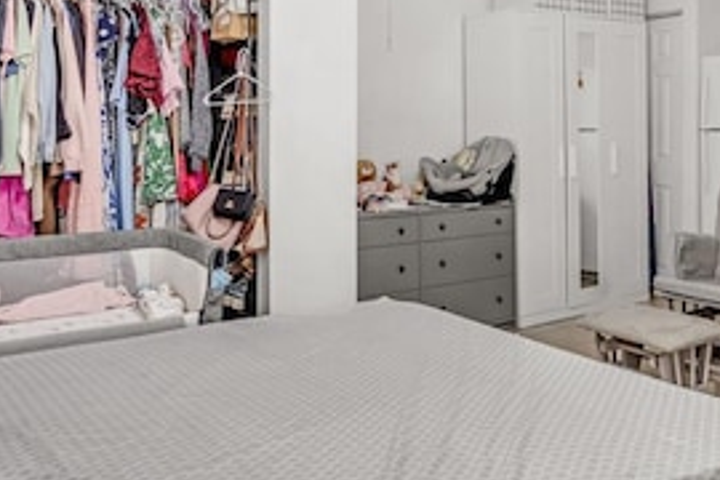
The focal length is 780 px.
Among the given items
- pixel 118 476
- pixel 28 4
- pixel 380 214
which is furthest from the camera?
pixel 380 214

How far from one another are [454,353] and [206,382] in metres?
0.61

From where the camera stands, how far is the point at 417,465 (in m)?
1.39

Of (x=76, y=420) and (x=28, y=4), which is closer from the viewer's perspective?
(x=76, y=420)

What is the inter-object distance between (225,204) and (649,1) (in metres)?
3.62

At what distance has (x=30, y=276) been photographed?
275 centimetres

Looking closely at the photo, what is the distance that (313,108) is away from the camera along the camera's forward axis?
324 centimetres

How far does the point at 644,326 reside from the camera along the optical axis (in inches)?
128

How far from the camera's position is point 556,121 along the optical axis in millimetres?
4685

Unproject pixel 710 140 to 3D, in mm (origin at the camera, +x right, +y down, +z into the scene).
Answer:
(2410, -690, 5086)

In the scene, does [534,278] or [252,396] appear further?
[534,278]

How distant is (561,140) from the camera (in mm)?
4718

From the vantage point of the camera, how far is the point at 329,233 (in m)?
3.36

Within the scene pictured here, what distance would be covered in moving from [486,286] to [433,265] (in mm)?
420

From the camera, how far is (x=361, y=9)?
4.44 metres

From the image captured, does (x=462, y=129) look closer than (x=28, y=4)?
No

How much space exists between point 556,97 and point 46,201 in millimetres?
2985

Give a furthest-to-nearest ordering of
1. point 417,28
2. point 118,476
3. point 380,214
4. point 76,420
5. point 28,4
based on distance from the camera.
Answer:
point 417,28 → point 380,214 → point 28,4 → point 76,420 → point 118,476

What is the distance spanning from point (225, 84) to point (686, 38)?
11.1ft

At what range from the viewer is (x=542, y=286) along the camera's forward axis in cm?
470

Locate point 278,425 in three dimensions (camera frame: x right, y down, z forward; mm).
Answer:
(-152, 352, 1606)

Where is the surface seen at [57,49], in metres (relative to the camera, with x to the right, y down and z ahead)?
(-1.16, -0.75, 3.04)

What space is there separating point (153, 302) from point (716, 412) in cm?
191
